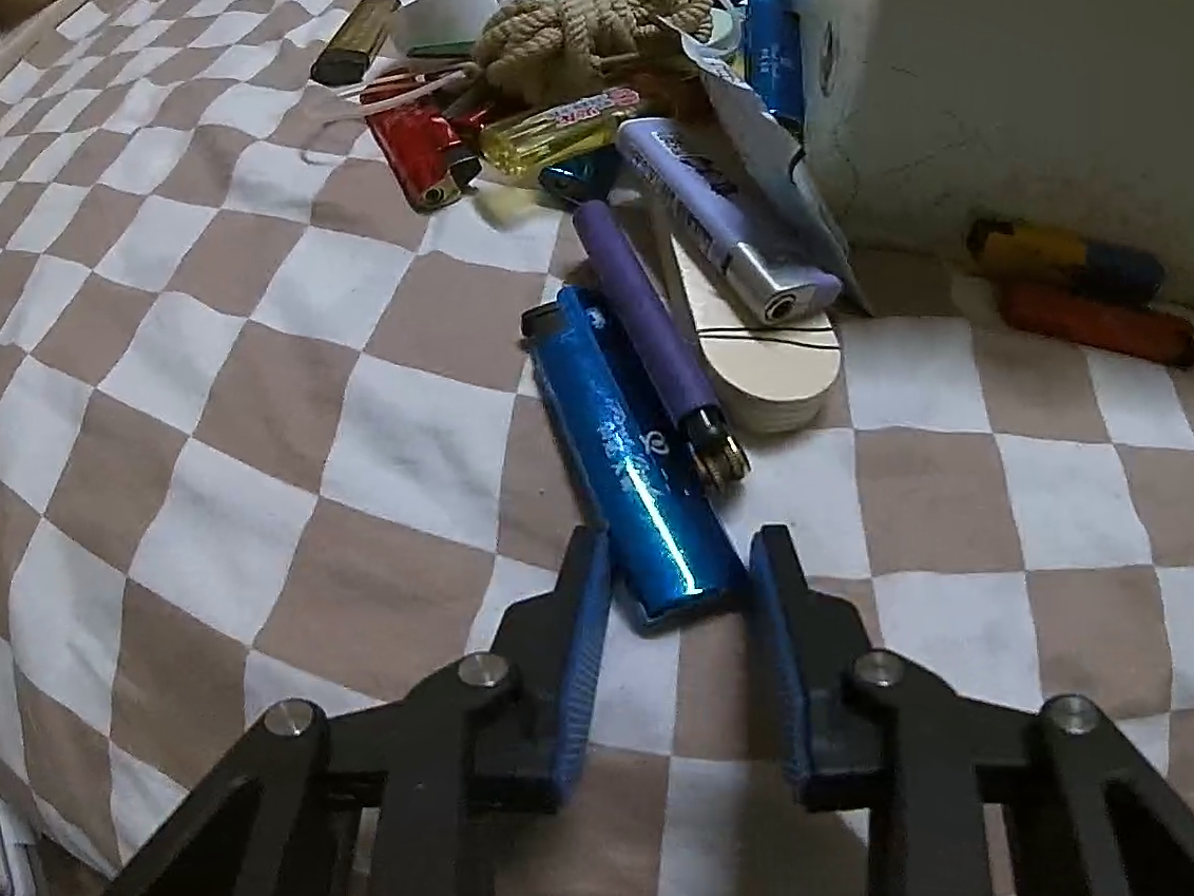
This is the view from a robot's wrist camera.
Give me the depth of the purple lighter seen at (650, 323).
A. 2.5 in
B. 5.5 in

B.

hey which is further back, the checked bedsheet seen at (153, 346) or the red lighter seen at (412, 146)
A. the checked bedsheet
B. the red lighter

B.

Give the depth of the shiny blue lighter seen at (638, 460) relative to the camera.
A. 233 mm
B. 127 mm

B.

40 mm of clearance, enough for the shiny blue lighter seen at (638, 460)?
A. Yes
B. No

A.

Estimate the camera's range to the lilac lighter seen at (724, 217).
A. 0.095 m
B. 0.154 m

B.

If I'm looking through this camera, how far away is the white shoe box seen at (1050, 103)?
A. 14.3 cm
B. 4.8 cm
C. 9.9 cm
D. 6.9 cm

A.

